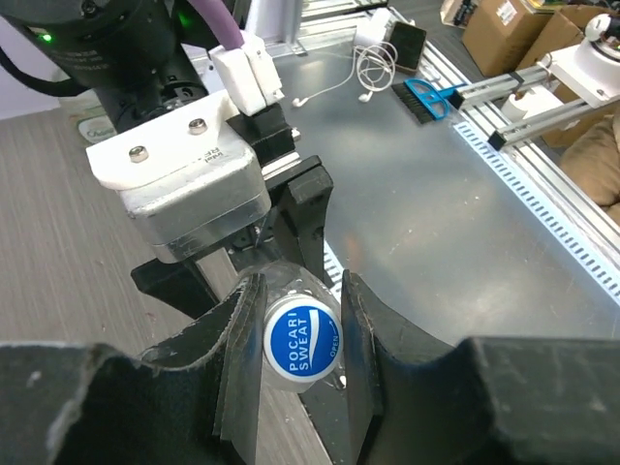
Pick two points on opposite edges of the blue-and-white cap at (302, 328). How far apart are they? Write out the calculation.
Physical span ≈ 3.0 cm
Endpoints: (302, 295), (302, 382)
Span in pixels = 382 − 295 = 87 px
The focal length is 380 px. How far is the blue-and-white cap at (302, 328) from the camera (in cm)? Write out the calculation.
Depth = focal length × physical span / span in pixels = 380 × 3.0 / 87 = 13.1 cm
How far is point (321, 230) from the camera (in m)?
0.21
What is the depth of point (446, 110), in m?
0.70
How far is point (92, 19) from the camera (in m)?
0.13
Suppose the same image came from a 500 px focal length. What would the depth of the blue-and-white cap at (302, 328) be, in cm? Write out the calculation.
Depth = focal length × physical span / span in pixels = 500 × 3.0 / 87 = 17.2 cm
